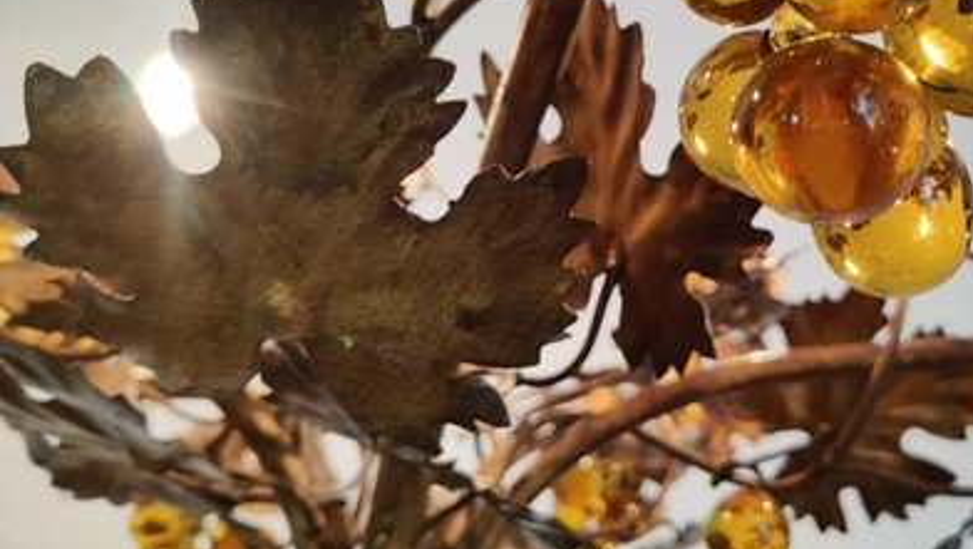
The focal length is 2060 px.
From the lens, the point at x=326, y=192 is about 33.1 cm away.
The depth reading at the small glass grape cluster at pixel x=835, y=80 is 31.1 cm.
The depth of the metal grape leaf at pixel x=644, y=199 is 40.5 cm.
